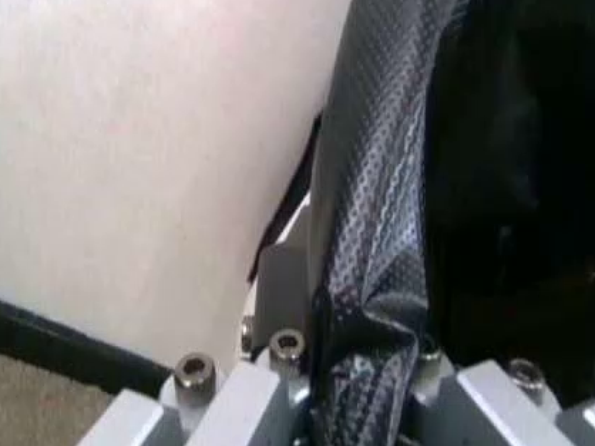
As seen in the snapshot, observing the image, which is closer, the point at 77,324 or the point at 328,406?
the point at 328,406

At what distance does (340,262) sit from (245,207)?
12.06 inches

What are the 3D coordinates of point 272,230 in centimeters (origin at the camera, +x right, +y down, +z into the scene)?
(-2.1, 0.5, 39.7)

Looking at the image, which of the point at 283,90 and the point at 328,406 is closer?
the point at 328,406

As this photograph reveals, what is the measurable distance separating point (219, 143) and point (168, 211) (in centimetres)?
6.5

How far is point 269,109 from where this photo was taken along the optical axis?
1.157ft

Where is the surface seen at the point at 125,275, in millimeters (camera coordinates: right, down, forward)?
(-152, 35, 405)

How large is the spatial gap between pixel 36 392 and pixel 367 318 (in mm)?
441

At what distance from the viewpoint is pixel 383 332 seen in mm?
86

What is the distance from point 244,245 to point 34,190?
0.563ft

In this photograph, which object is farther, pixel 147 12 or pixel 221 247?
pixel 221 247

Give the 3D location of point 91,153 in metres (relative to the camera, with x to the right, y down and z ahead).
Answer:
(-0.159, -0.040, 0.353)

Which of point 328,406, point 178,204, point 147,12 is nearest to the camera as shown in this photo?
point 328,406

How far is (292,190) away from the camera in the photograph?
38.2 centimetres

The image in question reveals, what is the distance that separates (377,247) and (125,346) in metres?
0.41

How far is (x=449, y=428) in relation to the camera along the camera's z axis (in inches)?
3.24

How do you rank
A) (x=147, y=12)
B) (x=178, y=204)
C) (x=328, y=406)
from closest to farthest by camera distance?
1. (x=328, y=406)
2. (x=147, y=12)
3. (x=178, y=204)

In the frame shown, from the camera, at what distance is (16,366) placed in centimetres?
42.8

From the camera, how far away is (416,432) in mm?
91

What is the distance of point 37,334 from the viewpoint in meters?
0.42

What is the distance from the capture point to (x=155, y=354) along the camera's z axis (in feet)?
1.48

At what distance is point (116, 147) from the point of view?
354mm
